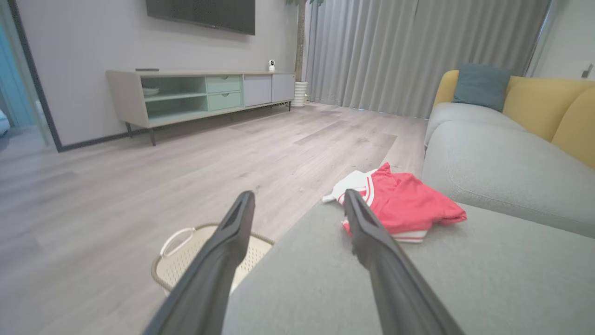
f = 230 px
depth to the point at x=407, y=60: 3.19 meters
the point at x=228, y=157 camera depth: 1.56 meters
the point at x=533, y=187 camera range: 0.58 meters
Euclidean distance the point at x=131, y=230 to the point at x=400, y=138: 2.23 meters
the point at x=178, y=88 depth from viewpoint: 1.94 meters
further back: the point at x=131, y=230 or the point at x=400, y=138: the point at x=400, y=138
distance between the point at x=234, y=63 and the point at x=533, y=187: 2.71 meters
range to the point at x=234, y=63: 2.53 meters
